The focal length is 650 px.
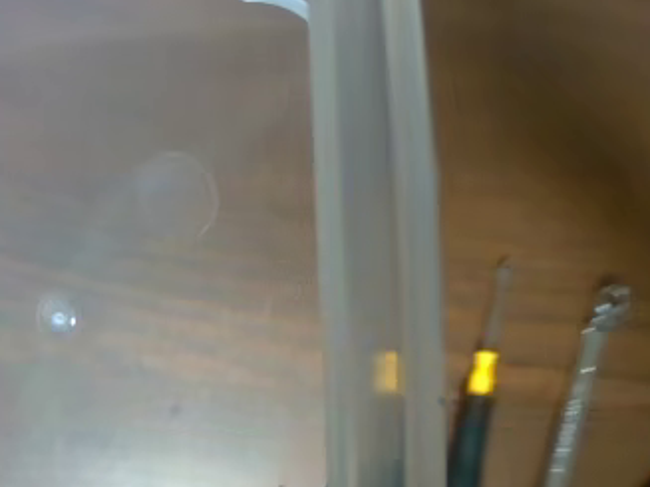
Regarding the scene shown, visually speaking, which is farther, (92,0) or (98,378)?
(92,0)

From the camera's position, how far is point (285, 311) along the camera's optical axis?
0.351 m

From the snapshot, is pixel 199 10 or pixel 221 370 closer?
pixel 221 370

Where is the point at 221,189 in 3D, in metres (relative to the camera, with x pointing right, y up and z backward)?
(-0.055, 0.029, -0.358)

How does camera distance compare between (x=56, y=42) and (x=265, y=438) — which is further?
(x=56, y=42)

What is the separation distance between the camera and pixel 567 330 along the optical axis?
13.90 inches

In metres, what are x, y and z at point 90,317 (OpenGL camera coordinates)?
(-0.122, -0.039, -0.348)

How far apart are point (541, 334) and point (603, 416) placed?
58mm

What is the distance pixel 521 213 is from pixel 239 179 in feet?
0.521

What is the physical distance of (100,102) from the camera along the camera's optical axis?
0.362m

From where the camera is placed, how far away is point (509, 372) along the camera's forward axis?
13.76 inches

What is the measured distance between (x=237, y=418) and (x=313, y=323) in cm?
6.4

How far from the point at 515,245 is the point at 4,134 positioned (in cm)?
28.3

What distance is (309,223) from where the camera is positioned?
0.357 m

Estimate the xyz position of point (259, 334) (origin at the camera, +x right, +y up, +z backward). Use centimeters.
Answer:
(-3.4, -4.9, -34.9)

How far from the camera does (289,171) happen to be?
0.360 m

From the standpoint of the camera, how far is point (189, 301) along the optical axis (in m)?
0.350

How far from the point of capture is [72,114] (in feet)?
1.184

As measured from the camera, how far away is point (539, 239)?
35.9 centimetres

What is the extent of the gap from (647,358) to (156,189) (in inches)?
11.43

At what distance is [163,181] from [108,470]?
0.154m
